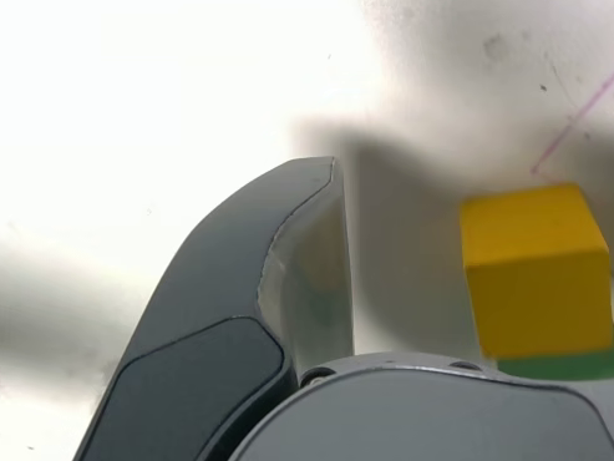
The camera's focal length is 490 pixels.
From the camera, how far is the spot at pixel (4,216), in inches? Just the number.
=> 9.2
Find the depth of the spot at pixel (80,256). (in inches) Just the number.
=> 9.3
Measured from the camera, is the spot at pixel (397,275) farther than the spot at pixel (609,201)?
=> Yes.
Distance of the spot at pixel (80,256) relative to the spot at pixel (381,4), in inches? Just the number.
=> 7.0
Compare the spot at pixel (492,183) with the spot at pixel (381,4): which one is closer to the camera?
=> spot at pixel (381,4)
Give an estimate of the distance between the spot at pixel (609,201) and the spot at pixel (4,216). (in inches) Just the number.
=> 10.1
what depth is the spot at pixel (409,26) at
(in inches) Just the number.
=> 5.8
